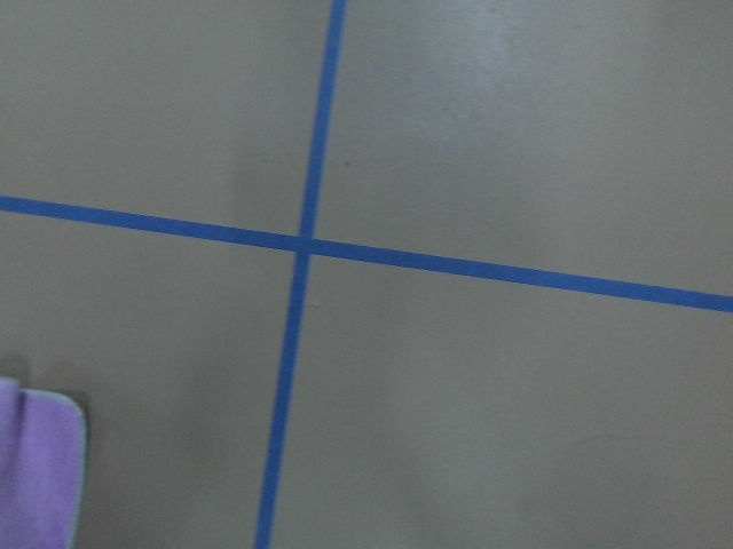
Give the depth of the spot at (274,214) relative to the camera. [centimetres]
approx. 34.3 centimetres
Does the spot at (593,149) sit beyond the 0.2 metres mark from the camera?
yes
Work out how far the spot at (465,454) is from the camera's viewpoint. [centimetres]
approx. 33.3 centimetres
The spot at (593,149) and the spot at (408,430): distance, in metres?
approx. 0.213 metres
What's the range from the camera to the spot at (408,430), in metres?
approx. 0.335 metres
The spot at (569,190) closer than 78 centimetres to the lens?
yes
